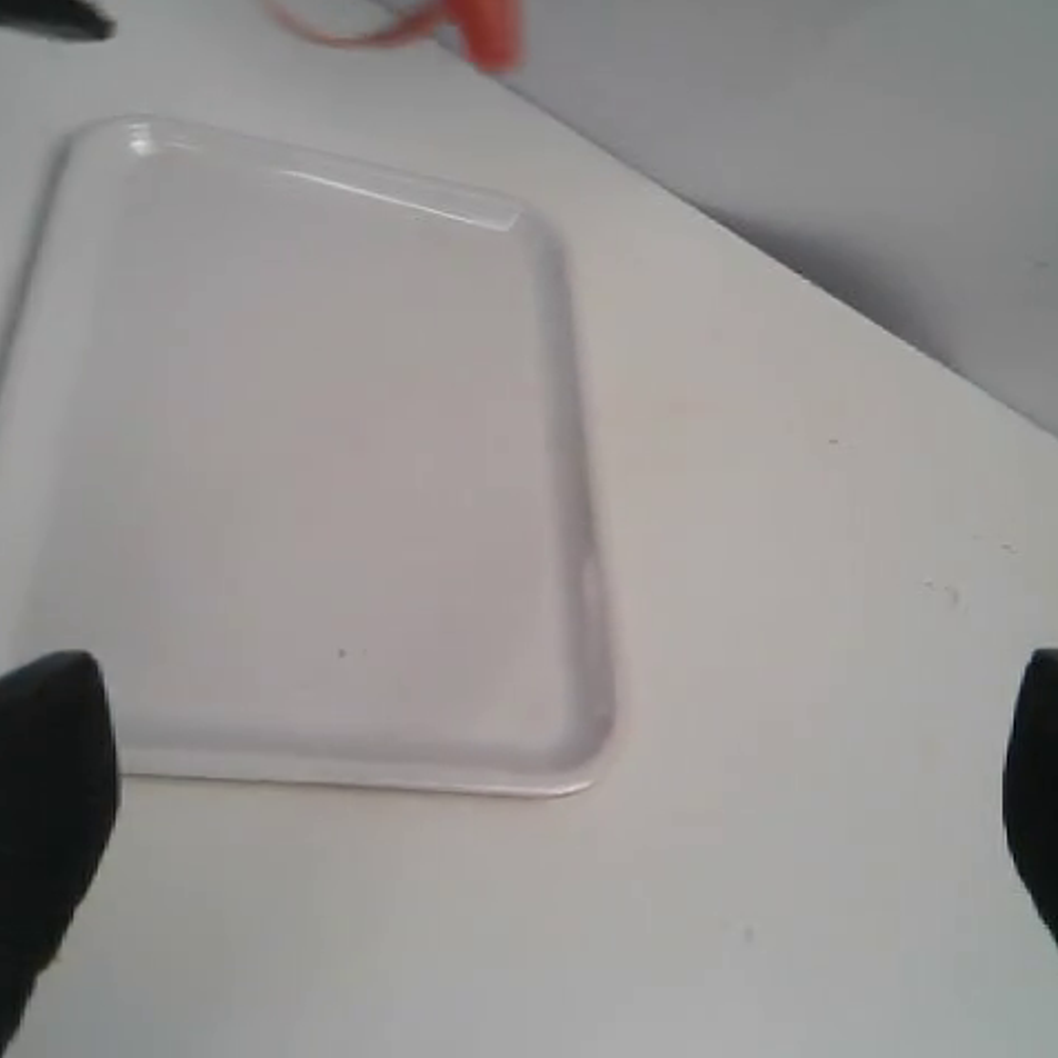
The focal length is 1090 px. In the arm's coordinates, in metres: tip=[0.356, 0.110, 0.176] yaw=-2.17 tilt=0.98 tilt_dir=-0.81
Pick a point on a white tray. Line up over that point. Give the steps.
White tray: at (285, 478)
Where the gripper would land: (293, 1030)
Error right in the picture ≈ -0.024 m
Error up in the picture ≈ 0.163 m
Picture right, in the arm's axes = (cos(yaw), sin(yaw)) = (cos(-2.17), sin(-2.17)) = (-0.564, -0.826)
Picture up, in the arm's axes = (-sin(yaw), cos(yaw)) = (0.826, -0.564)
Move = error right * picture right + error up * picture up = -0.024 * (-0.564, -0.826) + 0.163 * (0.826, -0.564) = (0.148, -0.072) m
New position = tip + move = (0.356, 0.110) + (0.148, -0.072) = (0.504, 0.038) m
Distance to move = sqrt(0.148^2 + (-0.072)^2) = 0.165 m
Lined up to begin with (within 0.02 m)? 0.165 >= 0.02, so no
